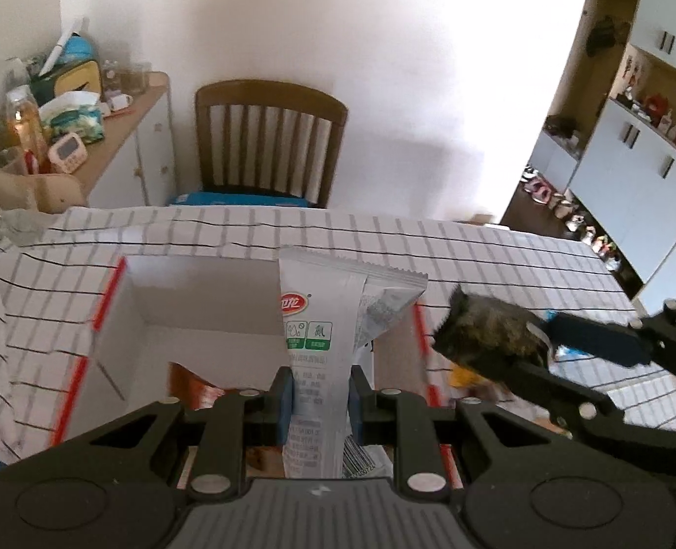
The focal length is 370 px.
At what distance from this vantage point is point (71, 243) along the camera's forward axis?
0.415 meters

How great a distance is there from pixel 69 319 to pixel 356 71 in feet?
3.088

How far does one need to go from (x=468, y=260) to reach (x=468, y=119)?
0.769 m

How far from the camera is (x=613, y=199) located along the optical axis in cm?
183.1

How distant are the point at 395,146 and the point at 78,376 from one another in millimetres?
1108

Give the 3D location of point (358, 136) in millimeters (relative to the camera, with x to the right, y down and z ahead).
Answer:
(66, -430, 1090)

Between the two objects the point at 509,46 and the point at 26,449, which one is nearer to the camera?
the point at 26,449

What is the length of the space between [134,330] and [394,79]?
0.970 meters

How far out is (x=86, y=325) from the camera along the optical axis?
34.1 centimetres

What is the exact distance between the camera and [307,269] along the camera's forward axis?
0.144 m

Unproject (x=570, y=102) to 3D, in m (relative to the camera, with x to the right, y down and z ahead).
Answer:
(1.894, -1.402, 2.304)

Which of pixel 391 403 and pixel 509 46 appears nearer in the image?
pixel 391 403

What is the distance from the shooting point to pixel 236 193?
42.63 inches

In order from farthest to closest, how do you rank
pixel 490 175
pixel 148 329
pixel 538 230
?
1. pixel 538 230
2. pixel 490 175
3. pixel 148 329

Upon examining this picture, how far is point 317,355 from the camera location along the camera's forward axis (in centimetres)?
13.0

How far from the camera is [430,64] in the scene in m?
0.933

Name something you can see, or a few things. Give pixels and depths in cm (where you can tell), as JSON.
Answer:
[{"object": "white grid-pattern cloth", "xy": [494, 254], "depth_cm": 55.3}, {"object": "white snack packet", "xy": [323, 333]}, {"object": "wooden chair", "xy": [269, 137], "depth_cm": 101.7}, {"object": "dark packet", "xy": [485, 329], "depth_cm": 16.5}, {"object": "open white cardboard box", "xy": [186, 304], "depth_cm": 33.9}, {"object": "cluttered sideboard", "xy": [126, 123], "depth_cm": 65.7}]

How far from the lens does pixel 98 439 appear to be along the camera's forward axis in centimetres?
6.4
